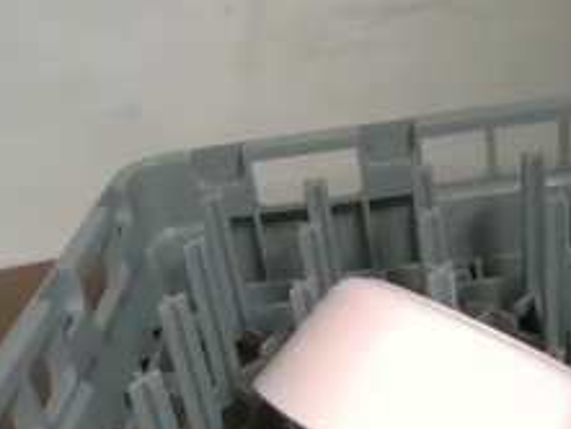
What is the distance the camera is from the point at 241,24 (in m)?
0.588

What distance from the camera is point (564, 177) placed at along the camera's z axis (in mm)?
471

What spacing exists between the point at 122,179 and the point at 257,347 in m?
0.118

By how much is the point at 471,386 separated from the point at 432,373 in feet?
0.038

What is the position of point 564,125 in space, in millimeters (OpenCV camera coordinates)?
(152, -48, 460)

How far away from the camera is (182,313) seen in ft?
1.181

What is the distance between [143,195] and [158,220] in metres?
0.019

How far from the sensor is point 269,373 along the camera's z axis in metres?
0.270

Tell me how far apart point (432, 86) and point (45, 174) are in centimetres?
28.7

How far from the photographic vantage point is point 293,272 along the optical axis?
0.498 metres

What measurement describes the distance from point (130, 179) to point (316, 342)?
23.5 cm

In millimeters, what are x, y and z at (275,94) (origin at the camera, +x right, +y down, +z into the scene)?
(-7, -84, 606)

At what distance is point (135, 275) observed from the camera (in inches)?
17.82

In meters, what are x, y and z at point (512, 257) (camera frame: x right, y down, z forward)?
(0.130, 0.025, 0.477)

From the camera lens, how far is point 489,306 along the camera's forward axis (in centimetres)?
44.5

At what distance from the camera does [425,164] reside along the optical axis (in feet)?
1.575

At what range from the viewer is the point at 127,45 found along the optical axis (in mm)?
589

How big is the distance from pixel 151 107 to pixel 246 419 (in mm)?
291
